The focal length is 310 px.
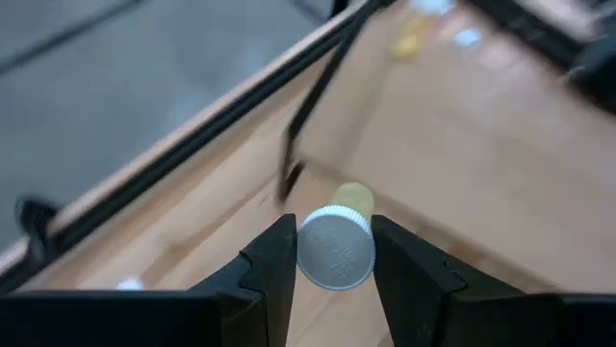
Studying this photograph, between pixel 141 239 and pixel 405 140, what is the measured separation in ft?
0.976

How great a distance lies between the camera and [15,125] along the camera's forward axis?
50.09 inches

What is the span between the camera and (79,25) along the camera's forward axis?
1.490 meters

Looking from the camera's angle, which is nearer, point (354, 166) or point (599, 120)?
point (354, 166)

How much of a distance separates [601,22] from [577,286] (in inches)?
23.15

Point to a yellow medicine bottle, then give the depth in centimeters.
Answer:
(337, 242), 9.6 centimeters

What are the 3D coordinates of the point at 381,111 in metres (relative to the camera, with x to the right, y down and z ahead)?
(0.066, -0.059, 0.287)

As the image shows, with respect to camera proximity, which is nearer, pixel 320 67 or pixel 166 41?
pixel 320 67

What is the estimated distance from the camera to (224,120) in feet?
1.344

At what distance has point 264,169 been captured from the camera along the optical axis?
0.398 m

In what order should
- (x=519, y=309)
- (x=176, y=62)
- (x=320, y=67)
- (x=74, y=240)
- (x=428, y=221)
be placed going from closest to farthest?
(x=519, y=309) → (x=428, y=221) → (x=74, y=240) → (x=320, y=67) → (x=176, y=62)

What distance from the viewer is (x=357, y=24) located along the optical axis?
325mm

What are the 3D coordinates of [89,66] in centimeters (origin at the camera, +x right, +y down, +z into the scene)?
(-101.6, -50.4, 141.6)

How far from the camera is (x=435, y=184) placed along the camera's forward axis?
0.873 feet

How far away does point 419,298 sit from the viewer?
6.8 centimetres

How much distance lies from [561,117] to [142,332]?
394 millimetres

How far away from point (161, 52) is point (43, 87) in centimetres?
51.5

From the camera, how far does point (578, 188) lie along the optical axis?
28.1 centimetres
